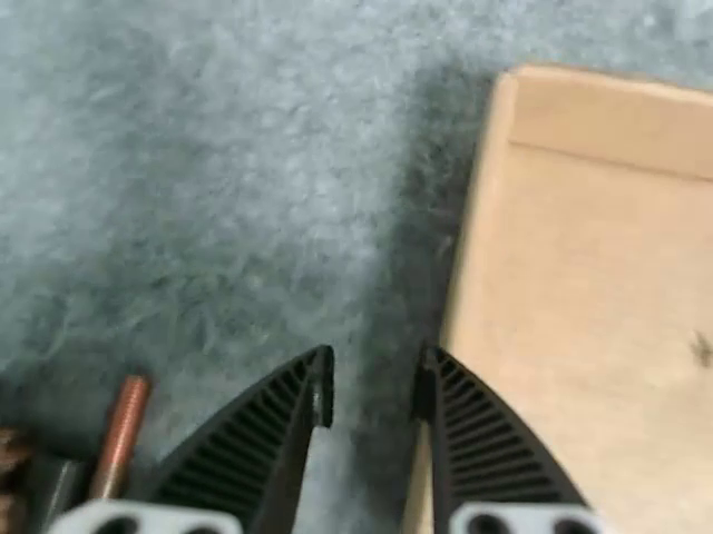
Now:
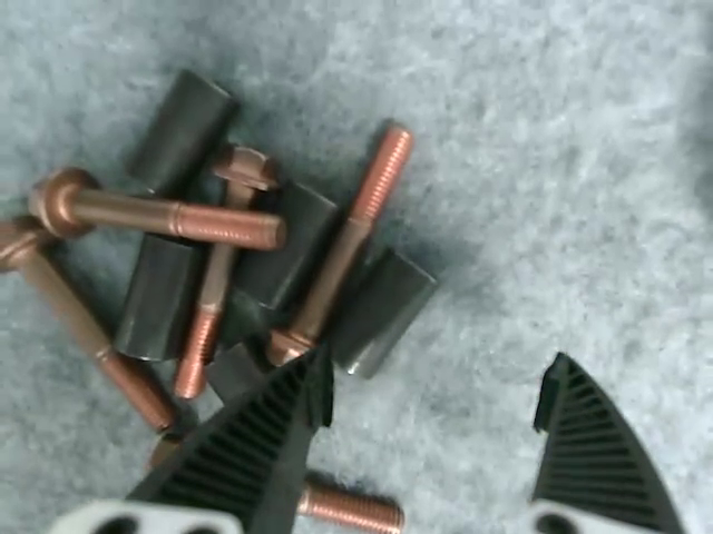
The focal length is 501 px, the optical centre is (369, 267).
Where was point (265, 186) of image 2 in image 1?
[14, 462]
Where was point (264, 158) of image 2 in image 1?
[9, 437]
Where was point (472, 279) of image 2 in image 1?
hidden
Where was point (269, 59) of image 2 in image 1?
[16, 339]
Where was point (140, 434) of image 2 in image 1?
out of view
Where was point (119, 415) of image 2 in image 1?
out of view
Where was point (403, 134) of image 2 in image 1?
[132, 382]
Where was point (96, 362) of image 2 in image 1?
out of view
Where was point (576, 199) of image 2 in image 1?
hidden
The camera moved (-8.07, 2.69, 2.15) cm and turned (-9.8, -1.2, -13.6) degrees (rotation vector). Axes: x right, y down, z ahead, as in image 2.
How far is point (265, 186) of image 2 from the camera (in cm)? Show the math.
Same point in image 1: (14, 462)
Lens distortion: small
Corrected for the turn = (14, 462) rotated by (9.8, 1.2, 13.6) degrees = (18, 286)
Disparity in x = 18 - 265 = -247 px
Pixels from centre = 18 - 369 = -351 px
Depth = (focal length · move right - pixels from centre · move ahead) / disparity = (501 · (-8.07) - (-351) · 2.15) / (-247) = (-4043.07 - (-754.65)) / (-247) = -3288.42 / (-247) = 13.3 cm
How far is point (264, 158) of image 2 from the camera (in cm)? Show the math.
Same point in image 1: (9, 437)
Lens distortion: small
Corrected for the turn = (9, 437) rotated by (9.8, 1.2, 13.6) degrees = (16, 262)
Disparity in x = 16 - 264 = -248 px
Pixels from centre = 16 - 369 = -353 px
Depth = (focal length · move right - pixels from centre · move ahead) / disparity = (501 · (-8.07) - (-353) · 2.15) / (-248) = (-4043.07 - (-758.95)) / (-248) = -3284.12 / (-248) = 13.2 cm
